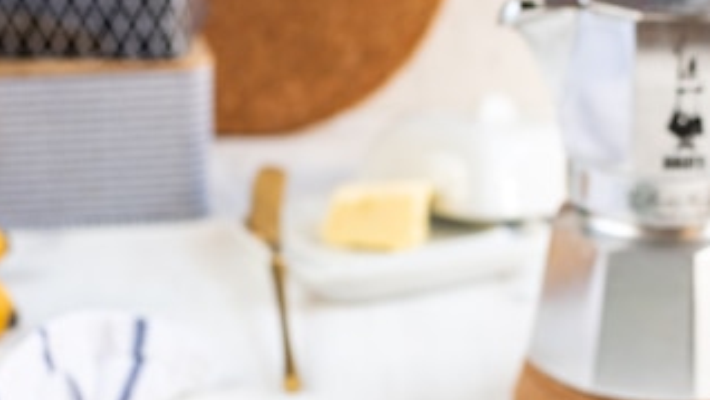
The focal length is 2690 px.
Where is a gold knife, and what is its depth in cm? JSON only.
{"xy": [275, 242], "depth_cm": 96.4}
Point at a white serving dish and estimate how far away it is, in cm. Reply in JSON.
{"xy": [409, 262], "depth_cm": 94.1}
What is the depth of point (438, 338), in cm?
90.5
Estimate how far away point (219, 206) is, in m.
1.07
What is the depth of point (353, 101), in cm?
117.3
